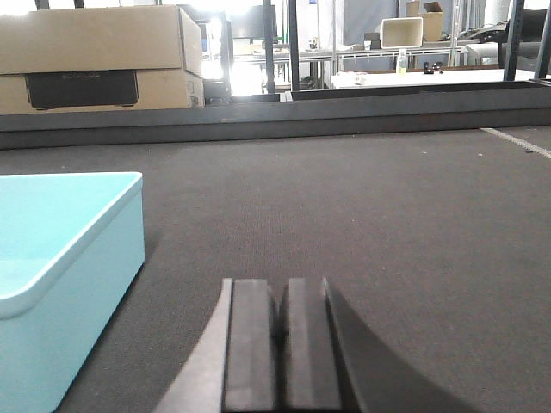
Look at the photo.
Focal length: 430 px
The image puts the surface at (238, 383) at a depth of 8cm.
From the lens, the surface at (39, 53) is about 93cm away.
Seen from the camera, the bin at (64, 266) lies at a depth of 29cm.
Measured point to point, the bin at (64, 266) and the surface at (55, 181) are 20cm apart.
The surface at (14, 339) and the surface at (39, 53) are 86cm apart.
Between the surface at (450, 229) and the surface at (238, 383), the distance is 48cm.
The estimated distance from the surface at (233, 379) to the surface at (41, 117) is 103cm.
